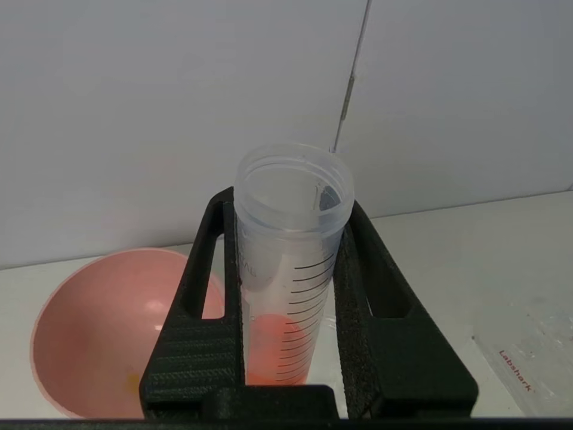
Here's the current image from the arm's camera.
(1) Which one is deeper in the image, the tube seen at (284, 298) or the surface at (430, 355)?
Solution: the tube seen at (284, 298)
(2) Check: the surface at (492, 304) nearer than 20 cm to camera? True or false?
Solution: false
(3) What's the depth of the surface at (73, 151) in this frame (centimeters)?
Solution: 32.1 cm
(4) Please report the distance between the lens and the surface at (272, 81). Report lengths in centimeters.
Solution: 33.5 cm
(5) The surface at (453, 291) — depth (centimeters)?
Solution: 44.4 cm
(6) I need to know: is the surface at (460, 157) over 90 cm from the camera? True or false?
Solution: false
